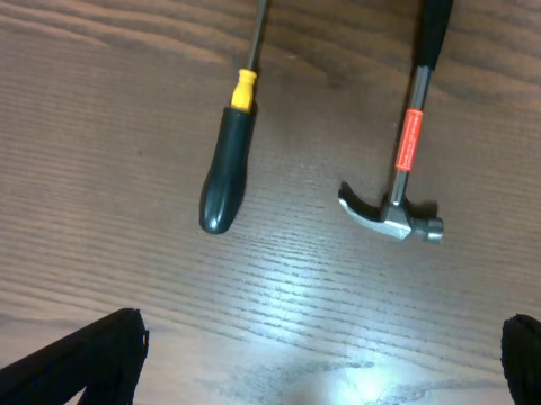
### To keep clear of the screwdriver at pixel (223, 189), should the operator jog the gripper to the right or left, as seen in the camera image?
right

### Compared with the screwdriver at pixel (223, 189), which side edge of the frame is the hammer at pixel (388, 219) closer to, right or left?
right

